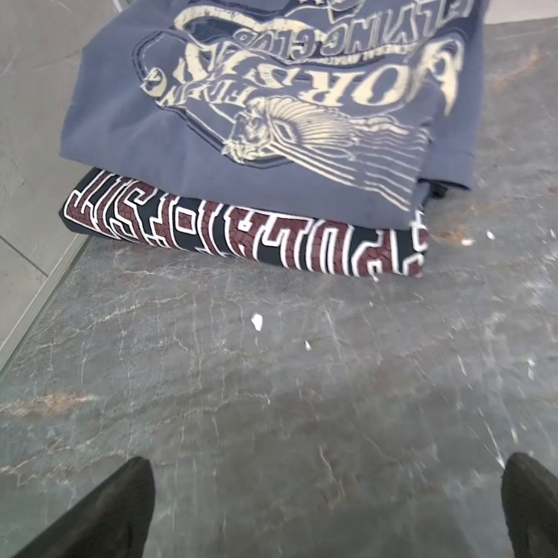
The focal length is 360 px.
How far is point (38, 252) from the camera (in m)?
0.31
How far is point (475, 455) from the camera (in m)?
0.15
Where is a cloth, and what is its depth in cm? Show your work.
Position in the image: (288, 94)
Endpoints: (77, 83), (480, 105)
Size in pixels = √((480 - 77)² + (105 - 83)²) = 404 px
True size ≈ 25.8 cm
Depth = focal length × true size / size in pixels = 360 × 25.8 / 404 = 23.0 cm
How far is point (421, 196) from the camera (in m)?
0.19
